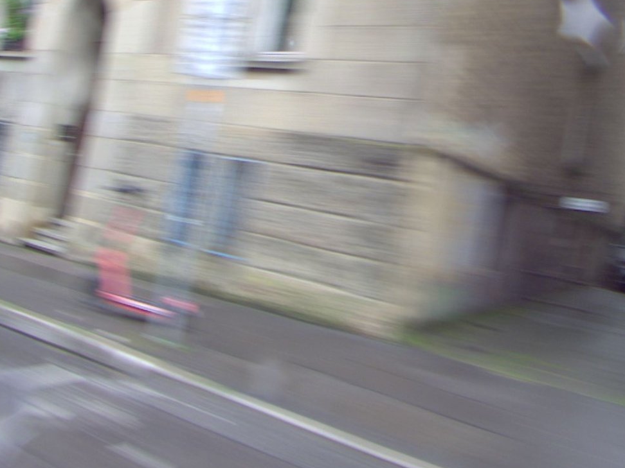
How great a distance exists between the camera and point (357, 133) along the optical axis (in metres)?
7.00

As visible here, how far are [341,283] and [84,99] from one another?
6.30 meters

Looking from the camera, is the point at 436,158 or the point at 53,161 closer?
the point at 436,158

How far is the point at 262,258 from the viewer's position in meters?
7.56

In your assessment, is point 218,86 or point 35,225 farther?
point 35,225

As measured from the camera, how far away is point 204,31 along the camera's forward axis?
5.50m

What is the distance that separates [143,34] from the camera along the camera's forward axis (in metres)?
9.32

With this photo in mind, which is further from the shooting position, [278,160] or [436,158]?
[278,160]

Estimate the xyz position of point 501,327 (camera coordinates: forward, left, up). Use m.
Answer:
(8.70, -2.64, -1.26)

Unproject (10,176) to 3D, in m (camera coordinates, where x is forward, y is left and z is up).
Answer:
(10.90, 4.93, 0.92)

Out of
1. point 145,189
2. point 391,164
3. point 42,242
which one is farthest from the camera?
point 42,242

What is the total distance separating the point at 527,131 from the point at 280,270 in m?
4.60

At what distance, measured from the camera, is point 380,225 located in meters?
6.72

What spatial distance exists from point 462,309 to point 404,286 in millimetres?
1785

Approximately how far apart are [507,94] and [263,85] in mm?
3360

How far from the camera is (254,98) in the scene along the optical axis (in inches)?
314

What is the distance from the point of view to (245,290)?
765 centimetres

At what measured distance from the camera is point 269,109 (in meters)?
7.81

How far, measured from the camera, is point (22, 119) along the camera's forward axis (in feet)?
35.9

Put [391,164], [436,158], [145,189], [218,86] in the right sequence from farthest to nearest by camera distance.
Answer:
[145,189]
[436,158]
[391,164]
[218,86]

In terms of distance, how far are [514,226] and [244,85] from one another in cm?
449

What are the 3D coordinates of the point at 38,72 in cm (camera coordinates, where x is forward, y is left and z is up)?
(1085, 449, 258)

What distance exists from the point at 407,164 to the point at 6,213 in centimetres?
733
